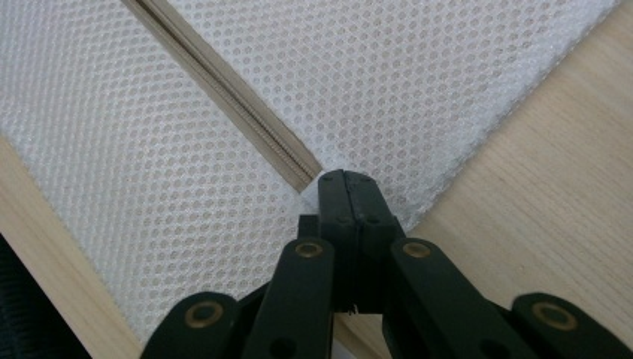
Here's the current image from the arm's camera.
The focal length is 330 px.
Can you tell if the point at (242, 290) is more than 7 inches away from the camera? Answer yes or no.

no

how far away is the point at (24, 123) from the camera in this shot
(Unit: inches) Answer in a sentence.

It's roughly 5.2 inches from the lens.

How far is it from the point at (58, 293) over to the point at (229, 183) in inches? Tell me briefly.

Approximately 3.1 inches.

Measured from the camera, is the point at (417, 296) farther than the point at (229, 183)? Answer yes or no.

no

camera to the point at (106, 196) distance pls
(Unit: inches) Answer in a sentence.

I'd estimate 4.9 inches.

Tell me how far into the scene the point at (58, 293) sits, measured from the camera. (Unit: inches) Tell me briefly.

Estimated at 4.8 inches.

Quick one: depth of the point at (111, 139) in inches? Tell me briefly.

Somewhere near 5.0 inches.

